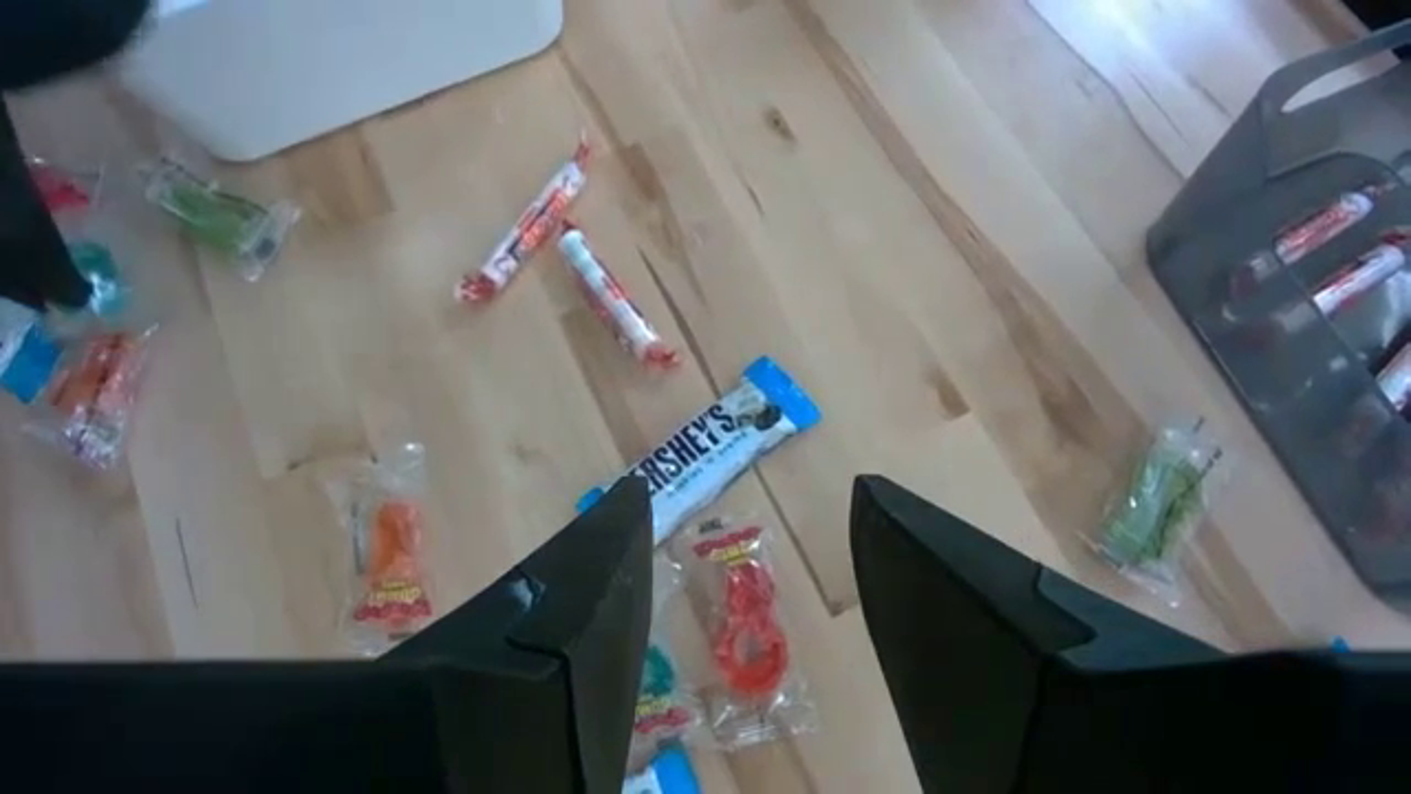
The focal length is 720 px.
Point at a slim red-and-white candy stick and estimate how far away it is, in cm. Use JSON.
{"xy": [609, 301], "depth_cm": 29.0}
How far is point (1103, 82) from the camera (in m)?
0.33
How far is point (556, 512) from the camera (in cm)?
27.2
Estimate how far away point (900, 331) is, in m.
0.29
